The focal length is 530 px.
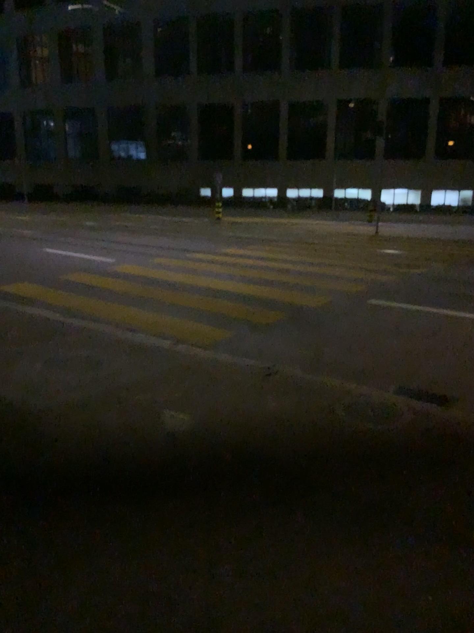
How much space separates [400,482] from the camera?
2.71m

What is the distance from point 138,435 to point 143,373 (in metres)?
1.13

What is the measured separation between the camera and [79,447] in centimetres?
312

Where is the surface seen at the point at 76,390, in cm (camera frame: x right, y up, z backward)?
(-120, -61, -400)

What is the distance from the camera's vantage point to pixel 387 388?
4066mm

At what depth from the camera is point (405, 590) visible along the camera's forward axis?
1.98 meters

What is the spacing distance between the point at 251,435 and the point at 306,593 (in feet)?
4.42

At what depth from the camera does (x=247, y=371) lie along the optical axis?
14.5ft

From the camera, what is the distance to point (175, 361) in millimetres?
4664

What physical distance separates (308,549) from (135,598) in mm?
723

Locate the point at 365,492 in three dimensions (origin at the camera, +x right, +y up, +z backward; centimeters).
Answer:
(64, -90, -262)

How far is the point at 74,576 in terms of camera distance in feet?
6.77

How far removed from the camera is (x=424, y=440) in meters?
3.17

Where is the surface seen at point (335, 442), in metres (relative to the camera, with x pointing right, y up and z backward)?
(0.59, -0.79, -3.16)

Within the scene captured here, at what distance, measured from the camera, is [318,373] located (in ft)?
14.5
